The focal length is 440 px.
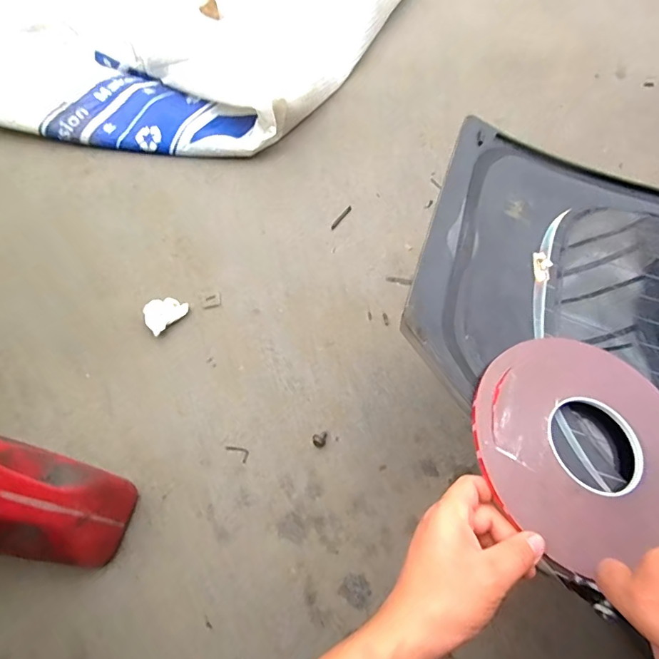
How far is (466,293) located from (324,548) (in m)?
0.371

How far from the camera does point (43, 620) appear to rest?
0.534m

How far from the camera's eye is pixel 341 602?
0.537 metres

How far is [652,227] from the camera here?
48.1 centimetres

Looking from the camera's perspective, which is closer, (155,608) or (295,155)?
(155,608)

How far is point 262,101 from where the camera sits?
32.65 inches

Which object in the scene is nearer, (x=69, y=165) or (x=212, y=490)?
(x=212, y=490)

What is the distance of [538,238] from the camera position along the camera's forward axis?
468 millimetres

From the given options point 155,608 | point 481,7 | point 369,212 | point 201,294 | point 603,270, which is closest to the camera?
point 603,270

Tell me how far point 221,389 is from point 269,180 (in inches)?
16.85

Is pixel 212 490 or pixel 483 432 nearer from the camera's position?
pixel 483 432

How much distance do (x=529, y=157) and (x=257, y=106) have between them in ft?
1.739

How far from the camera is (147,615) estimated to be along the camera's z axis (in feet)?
1.756

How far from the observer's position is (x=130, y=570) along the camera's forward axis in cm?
55.6

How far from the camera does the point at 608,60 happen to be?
989 mm

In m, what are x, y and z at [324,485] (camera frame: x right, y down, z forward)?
(-0.007, 0.211, 0.598)

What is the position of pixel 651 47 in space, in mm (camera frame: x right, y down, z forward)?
(731, -640, 1003)

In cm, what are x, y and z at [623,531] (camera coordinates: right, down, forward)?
(21.8, 15.0, 32.8)

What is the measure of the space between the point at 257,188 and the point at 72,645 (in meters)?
0.743

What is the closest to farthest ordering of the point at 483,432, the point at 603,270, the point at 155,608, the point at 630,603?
1. the point at 630,603
2. the point at 483,432
3. the point at 603,270
4. the point at 155,608

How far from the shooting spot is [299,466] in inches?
24.03

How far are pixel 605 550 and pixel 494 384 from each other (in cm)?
13.9

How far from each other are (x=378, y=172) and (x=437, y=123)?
18.8 cm
